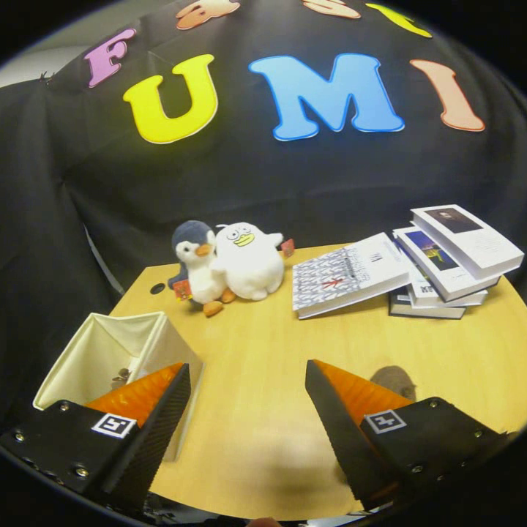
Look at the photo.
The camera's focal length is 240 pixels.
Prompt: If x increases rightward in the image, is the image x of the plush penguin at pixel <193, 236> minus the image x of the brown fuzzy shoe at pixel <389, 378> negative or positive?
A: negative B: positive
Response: A

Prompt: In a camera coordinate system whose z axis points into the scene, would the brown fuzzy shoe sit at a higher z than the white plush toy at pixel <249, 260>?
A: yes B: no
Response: B

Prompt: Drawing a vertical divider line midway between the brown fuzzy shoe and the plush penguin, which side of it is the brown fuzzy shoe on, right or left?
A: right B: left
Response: A

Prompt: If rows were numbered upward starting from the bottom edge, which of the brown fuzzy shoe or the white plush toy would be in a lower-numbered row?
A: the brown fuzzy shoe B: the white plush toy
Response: A

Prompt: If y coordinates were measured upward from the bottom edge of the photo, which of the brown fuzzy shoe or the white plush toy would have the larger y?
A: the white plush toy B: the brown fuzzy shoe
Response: A

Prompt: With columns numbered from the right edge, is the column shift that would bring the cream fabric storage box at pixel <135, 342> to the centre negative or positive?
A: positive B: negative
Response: B

